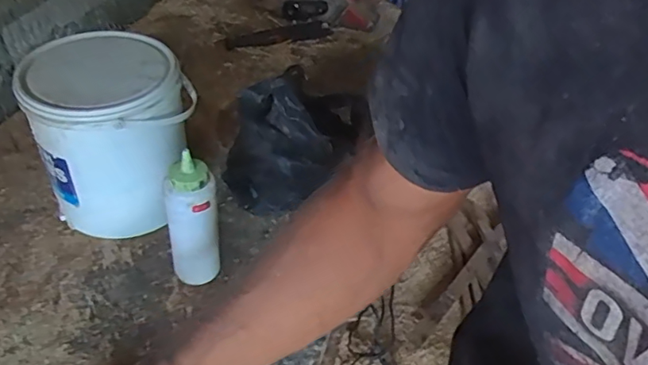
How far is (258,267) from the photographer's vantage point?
398mm

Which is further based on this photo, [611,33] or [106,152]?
[106,152]

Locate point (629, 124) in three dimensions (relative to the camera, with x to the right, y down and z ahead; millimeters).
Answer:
(96, -18, 171)

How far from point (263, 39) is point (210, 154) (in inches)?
14.48

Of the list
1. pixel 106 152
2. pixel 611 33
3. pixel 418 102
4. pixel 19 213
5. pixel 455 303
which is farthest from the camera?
pixel 455 303

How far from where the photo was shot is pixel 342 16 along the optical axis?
117.1 cm

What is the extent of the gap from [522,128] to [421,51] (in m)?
0.096

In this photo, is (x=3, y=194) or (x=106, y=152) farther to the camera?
(x=3, y=194)

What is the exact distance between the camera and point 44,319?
59.6 centimetres

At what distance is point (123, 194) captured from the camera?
2.117 ft

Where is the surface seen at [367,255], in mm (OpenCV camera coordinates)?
(31, 52, 389)

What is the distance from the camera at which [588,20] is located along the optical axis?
0.173 metres

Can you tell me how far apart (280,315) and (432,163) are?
0.160 metres

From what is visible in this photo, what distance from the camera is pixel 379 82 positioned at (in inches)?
13.43

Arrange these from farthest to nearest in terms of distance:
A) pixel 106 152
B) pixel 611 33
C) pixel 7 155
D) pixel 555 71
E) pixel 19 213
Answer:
1. pixel 7 155
2. pixel 19 213
3. pixel 106 152
4. pixel 555 71
5. pixel 611 33

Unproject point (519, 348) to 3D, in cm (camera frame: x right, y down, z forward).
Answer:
(10.8, 9.2, 30.1)

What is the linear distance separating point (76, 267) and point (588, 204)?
615mm

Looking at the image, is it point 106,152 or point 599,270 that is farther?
point 106,152

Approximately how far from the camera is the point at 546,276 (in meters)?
0.226

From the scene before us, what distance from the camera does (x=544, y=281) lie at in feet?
0.758

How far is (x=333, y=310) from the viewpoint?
40.1 centimetres

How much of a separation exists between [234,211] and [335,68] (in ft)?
1.364

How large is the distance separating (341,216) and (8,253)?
49.2cm
